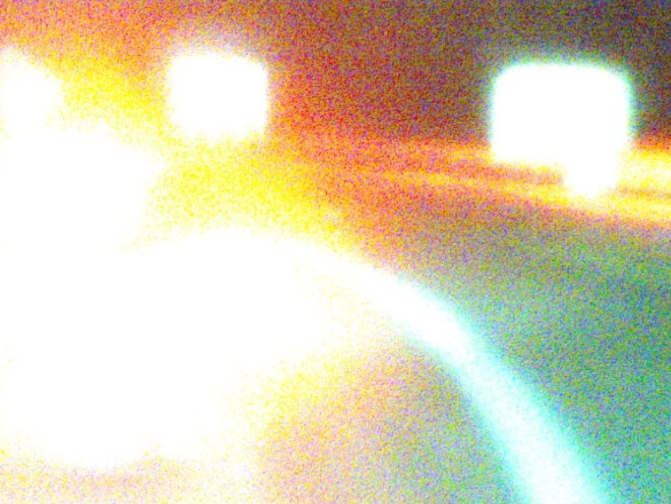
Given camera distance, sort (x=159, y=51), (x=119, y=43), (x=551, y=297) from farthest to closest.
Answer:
1. (x=119, y=43)
2. (x=159, y=51)
3. (x=551, y=297)

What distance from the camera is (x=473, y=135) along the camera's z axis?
40479 mm

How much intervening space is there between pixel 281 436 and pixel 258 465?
0.16m

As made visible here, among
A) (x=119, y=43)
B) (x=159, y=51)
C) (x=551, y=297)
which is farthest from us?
(x=119, y=43)

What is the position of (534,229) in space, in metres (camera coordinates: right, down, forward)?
(2.66, -0.30, 40.53)

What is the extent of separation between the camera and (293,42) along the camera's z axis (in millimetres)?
55719

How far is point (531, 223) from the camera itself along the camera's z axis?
40.5 m

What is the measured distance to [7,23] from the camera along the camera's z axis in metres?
62.4

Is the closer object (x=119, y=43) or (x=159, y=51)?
(x=159, y=51)

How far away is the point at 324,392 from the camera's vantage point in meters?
12.8

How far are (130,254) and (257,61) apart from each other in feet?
141

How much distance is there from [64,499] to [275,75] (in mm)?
43094

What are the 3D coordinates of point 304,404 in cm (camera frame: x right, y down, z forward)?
(-13, 63, 1276)

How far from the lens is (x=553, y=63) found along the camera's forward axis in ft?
132

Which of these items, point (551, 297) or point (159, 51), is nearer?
point (551, 297)

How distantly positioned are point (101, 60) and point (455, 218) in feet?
53.4

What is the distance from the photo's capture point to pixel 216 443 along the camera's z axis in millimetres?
12750

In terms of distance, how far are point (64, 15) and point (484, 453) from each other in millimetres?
48286

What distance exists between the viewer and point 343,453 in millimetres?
12738

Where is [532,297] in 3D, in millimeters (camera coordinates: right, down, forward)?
(2625, 602, 40513)

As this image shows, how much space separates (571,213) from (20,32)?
2409cm

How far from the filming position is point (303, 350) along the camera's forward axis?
12791 mm
